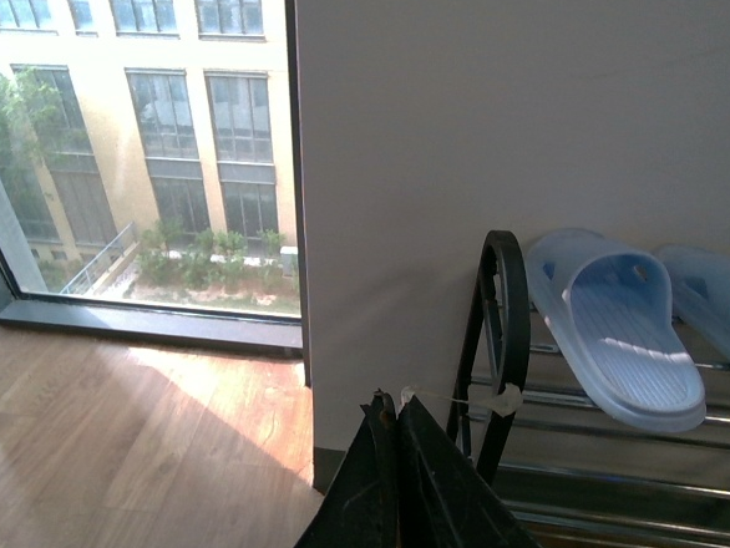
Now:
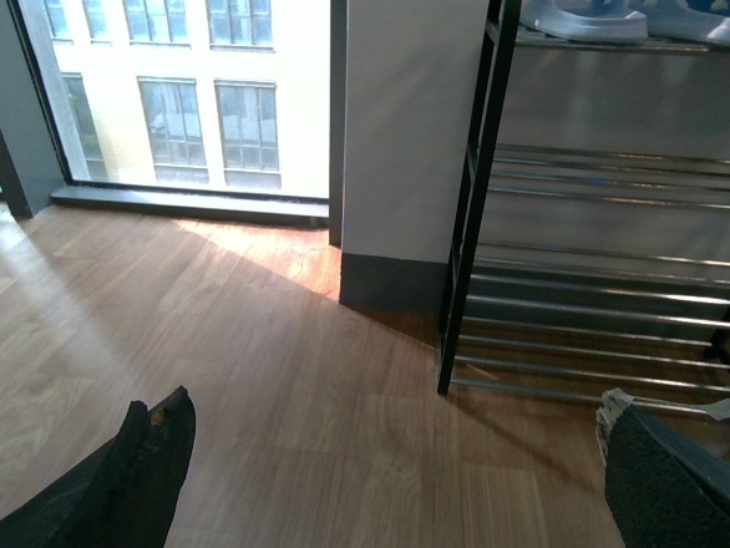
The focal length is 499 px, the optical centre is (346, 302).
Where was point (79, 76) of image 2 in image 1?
[65, 68]
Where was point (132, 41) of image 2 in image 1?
[119, 32]
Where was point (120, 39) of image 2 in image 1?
[106, 30]
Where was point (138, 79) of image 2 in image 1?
[126, 70]
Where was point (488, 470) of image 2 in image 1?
hidden
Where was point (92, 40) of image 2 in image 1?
[78, 31]
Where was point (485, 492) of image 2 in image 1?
hidden
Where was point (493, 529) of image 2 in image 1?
out of view
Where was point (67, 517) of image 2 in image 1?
on the gripper
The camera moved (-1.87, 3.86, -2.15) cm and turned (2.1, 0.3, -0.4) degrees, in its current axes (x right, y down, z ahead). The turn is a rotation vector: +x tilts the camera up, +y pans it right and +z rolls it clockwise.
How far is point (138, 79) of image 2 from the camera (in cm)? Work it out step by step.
Same point in image 1: (126, 70)
Lens distortion: small
With the camera's turn undone = (126, 70) rotated by (-2.1, -0.3, 0.4) degrees = (128, 90)
Disparity in y = 90 - 79 = 11 px
Pixels from centre = 90 - 302 = -212 px
Depth = (focal length * move down - pixels from centre * move ahead) / disparity = (499 * 3.86 - (-212) * (-2.15)) / 11 = (1926.14 - 455.8) / 11 = 1470.34 / 11 = 133.7 cm
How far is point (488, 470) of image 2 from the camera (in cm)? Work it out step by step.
Same point in image 1: hidden, so can't triangulate
Estimated depth: about 67.4 cm
